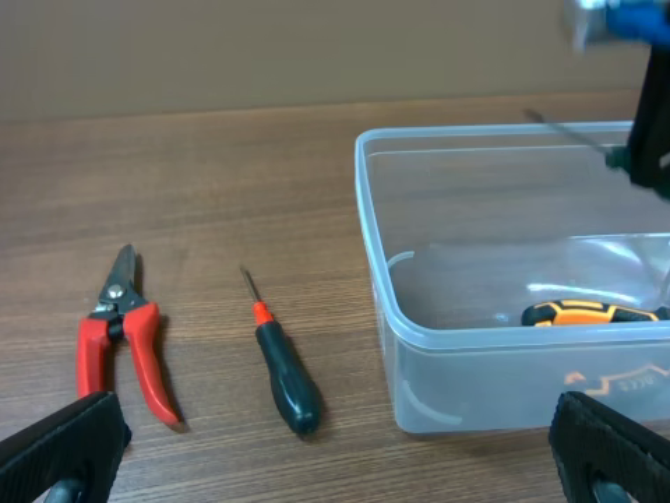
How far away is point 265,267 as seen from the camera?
35.3 centimetres

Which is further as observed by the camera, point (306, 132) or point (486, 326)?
point (306, 132)

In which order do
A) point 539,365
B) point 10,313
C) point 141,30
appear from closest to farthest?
point 539,365, point 10,313, point 141,30

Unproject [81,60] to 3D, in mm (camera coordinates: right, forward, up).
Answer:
(-296, 530, 223)

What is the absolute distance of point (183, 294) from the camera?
33.3 cm

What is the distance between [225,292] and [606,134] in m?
0.294

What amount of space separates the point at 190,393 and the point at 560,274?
276 mm

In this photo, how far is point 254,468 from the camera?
0.773 ft

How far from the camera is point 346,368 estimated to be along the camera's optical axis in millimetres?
281

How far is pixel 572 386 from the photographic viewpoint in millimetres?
207

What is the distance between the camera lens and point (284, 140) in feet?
1.695

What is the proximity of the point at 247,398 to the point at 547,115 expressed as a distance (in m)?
0.505

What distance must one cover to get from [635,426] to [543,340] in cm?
10.9

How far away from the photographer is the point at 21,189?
446 millimetres

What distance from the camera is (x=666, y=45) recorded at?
0.673 ft

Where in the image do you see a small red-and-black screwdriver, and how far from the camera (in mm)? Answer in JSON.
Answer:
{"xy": [282, 377], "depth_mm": 257}

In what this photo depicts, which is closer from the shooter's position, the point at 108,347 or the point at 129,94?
the point at 108,347

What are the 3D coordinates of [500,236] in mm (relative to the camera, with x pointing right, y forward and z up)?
(135, 369, 12)
